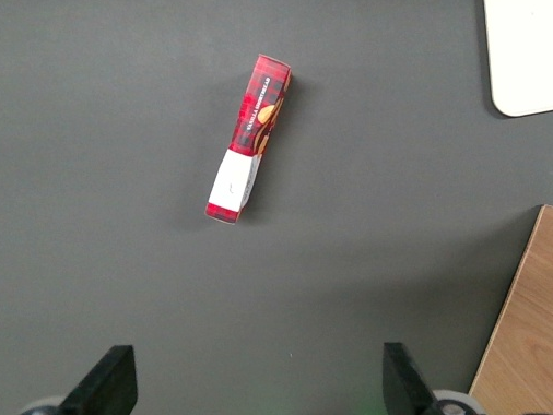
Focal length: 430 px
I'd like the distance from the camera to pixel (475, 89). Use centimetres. 60.1 centimetres
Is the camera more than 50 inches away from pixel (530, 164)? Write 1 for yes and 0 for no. 0
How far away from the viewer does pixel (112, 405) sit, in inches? 5.1 inches
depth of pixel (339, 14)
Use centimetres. 58.8 centimetres
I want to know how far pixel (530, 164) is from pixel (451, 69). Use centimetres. 18.6 centimetres
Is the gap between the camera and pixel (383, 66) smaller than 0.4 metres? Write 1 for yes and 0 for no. 0
